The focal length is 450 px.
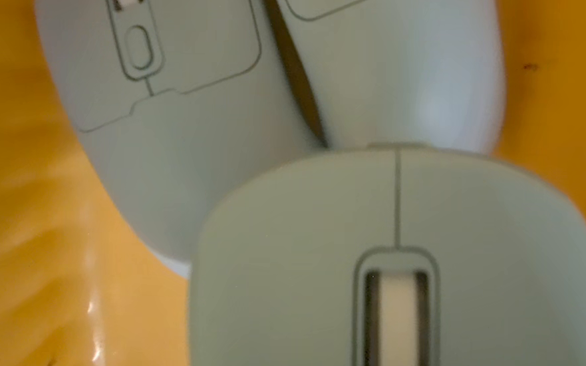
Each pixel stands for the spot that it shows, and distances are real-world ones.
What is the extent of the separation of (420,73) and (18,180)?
0.114 m

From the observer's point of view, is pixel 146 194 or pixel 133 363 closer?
pixel 146 194

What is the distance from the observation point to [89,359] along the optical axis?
0.173m

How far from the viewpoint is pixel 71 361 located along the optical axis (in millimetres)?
169

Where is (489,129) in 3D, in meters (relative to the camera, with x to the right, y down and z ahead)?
(0.056, -0.014, 0.117)

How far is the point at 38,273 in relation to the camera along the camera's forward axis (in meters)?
0.151

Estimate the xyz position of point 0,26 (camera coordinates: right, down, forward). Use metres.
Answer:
(-0.073, -0.039, 0.130)

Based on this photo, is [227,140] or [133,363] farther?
[133,363]

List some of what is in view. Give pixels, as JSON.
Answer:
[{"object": "pale blue mouse", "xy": [395, 351]}]

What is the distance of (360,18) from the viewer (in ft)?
0.354

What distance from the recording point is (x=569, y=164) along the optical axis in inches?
4.17

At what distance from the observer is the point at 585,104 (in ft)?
0.324

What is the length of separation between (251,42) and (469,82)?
5.8 centimetres

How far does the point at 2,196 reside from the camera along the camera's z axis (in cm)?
13.6

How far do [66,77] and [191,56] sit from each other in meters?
0.032

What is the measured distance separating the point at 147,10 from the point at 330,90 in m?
0.047

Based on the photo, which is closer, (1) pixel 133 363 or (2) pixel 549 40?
(2) pixel 549 40

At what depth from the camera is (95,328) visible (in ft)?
0.563
